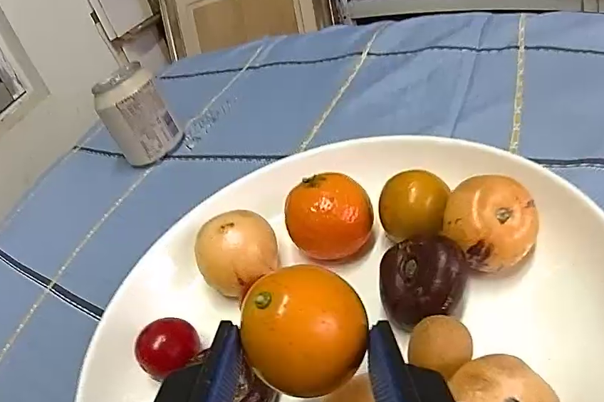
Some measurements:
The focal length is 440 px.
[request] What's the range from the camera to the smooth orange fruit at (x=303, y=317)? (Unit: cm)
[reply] About 11.6 cm.
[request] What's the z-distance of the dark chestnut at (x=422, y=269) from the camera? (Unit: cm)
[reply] Close to 17.4 cm.
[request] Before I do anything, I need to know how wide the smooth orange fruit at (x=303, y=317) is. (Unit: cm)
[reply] Approximately 3.6 cm.
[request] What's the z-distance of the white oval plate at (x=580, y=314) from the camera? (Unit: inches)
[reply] Looks like 6.1 in.
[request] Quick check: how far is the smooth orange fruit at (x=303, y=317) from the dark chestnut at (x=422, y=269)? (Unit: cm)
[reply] I'd say 7.6 cm.
